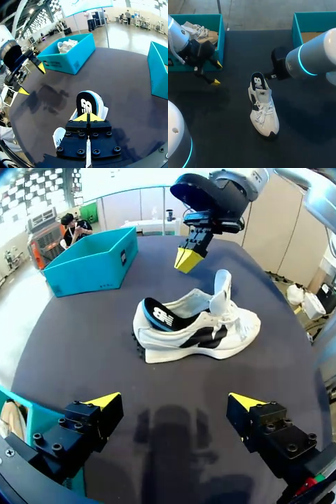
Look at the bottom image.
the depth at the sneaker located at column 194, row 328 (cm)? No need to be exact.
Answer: Estimated at 23 cm.
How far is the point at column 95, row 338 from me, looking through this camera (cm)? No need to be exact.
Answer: Approximately 35 cm.
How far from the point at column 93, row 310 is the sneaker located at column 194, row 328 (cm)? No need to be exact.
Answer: It's about 33 cm.
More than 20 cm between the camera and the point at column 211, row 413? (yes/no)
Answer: Yes
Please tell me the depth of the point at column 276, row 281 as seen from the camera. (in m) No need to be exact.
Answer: Close to 1.95 m.
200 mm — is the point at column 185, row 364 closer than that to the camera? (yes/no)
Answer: No
